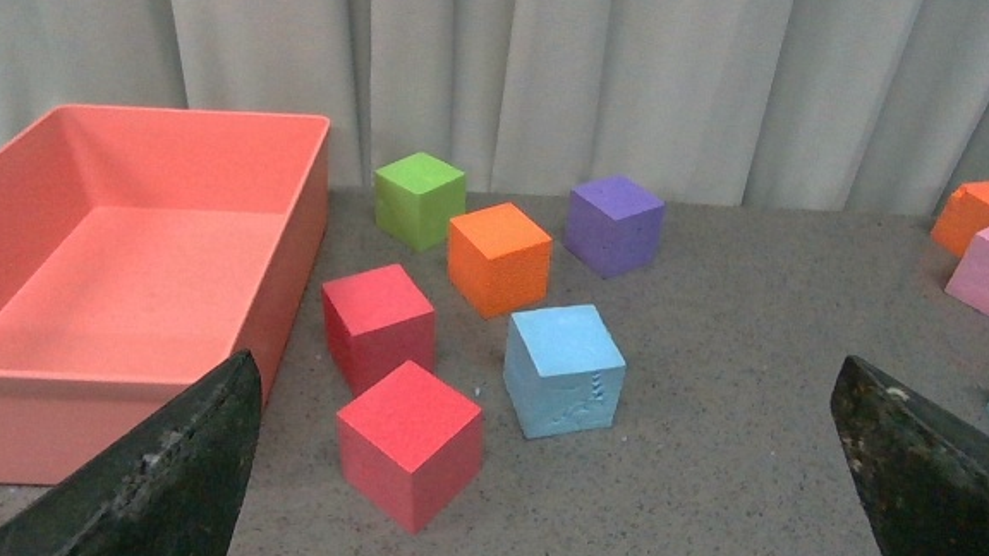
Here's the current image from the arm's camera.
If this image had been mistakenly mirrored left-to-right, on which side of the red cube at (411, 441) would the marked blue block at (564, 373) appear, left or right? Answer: Left
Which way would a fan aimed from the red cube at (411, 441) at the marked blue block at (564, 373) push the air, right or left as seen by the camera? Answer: Right
